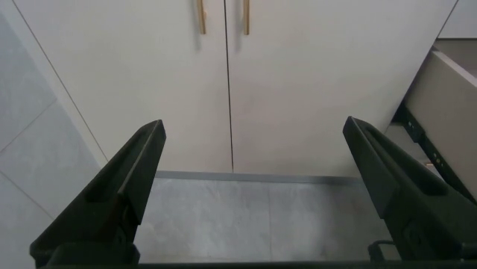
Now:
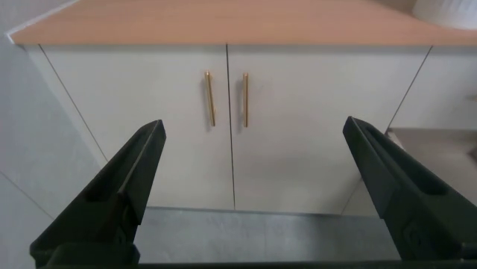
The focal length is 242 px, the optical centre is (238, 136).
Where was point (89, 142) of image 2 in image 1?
[48, 71]
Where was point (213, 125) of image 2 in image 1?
[203, 32]
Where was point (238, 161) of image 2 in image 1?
[237, 99]
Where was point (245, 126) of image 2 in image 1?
[246, 34]
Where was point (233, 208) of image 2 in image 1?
[231, 170]
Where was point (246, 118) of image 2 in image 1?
[247, 24]
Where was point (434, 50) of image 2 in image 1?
out of view
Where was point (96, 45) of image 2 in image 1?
out of view
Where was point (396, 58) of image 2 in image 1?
out of view
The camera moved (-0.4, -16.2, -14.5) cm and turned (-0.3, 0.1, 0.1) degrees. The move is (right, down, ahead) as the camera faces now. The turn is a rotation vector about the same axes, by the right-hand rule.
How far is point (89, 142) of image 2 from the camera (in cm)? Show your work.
Match in image 1: (48, 71)
Lens distortion: small
Without the rotation = (48, 71) rotated by (0.3, -0.1, -0.1) degrees = (47, 70)
Disparity in y = 70 − 142 = -72 px
Pixels from centre = 70 − 136 = -66 px
Depth = (focal length × move down − pixels from centre × move ahead) / disparity = (242 × (-16.2) − (-66) × (-14.5)) / (-72) = (-3920.4 − 957) / (-72) = -4877.4 / (-72) = 67.7 cm
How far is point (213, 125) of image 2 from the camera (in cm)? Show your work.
Match in image 1: (203, 32)
Lens distortion: small
Without the rotation = (203, 32) rotated by (0.3, -0.1, -0.1) degrees = (202, 31)
Disparity in y = 31 − 125 = -94 px
Pixels from centre = 31 − 136 = -105 px
Depth = (focal length × move down − pixels from centre × move ahead) / disparity = (242 × (-16.2) − (-105) × (-14.5)) / (-94) = (-3920.4 − 1522.5) / (-94) = -5442.9 / (-94) = 57.9 cm
